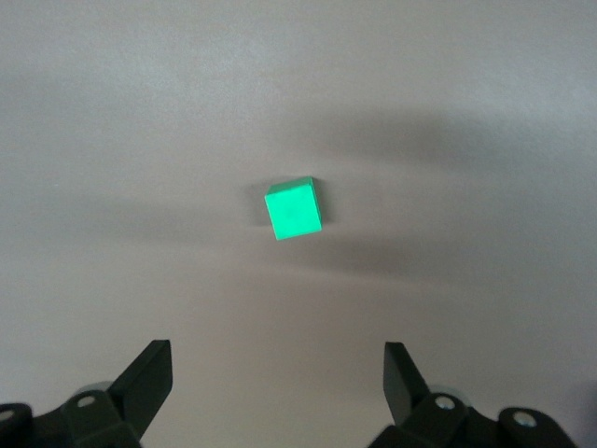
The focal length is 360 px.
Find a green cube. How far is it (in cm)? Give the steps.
Location: (296, 209)
Edges: (268, 214), (318, 202)
Apparent size = √((318 − 268)² + (214 − 202)²) = 51 px
Actual size ≈ 3.6 cm
Depth = focal length × actual size / apparent size = 360 × 3.6 / 51 = 25.4 cm
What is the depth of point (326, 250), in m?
0.303
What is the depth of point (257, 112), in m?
0.272
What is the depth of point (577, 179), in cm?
27.4
